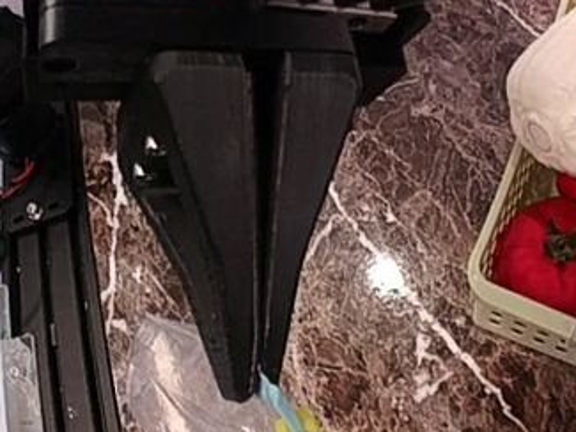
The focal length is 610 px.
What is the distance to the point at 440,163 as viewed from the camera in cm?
43.6

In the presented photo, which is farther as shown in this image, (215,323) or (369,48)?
(369,48)

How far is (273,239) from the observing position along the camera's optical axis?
13.0 cm

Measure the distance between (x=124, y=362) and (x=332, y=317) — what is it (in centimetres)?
14.5

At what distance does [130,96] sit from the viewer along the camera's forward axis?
0.135 metres

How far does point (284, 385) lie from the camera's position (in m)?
0.378

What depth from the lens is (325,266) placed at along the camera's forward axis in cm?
41.4

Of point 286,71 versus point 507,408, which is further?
point 507,408

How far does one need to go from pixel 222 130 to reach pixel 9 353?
37.5 cm

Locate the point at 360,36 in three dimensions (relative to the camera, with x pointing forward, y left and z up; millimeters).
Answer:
(154, -20, 47)

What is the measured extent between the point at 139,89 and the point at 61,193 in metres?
0.389

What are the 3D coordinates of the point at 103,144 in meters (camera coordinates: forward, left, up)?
(0.513, 0.161, 0.062)

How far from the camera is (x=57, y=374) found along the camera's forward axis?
0.413 metres

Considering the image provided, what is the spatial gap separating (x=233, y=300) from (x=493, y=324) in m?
0.263

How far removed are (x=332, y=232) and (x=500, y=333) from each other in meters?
0.137

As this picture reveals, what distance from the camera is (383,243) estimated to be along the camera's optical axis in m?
0.414

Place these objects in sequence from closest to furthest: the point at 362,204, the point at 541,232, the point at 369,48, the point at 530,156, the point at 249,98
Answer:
the point at 249,98, the point at 369,48, the point at 541,232, the point at 530,156, the point at 362,204

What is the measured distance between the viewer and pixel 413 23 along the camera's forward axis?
0.501 ft

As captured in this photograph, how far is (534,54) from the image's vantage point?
0.285 meters

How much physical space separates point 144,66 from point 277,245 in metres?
0.047

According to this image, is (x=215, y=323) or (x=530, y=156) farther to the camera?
(x=530, y=156)

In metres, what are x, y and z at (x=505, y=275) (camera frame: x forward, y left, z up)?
(0.325, -0.122, -0.034)

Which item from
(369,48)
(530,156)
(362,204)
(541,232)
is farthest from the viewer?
(362,204)
